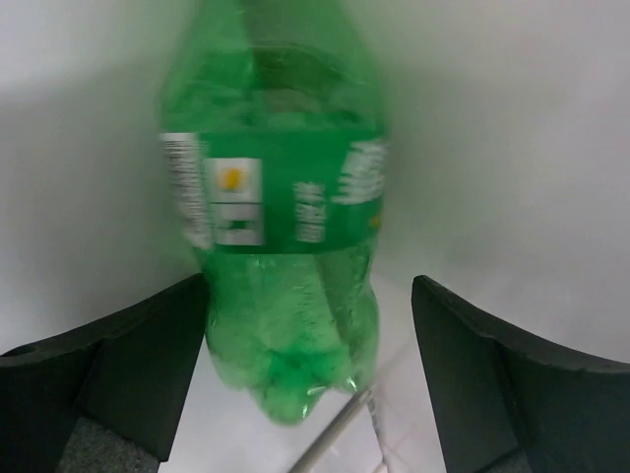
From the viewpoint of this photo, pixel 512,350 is 0.077 m away.
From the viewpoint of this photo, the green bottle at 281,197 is 0.104 m away.
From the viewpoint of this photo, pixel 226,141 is 0.097 m away.
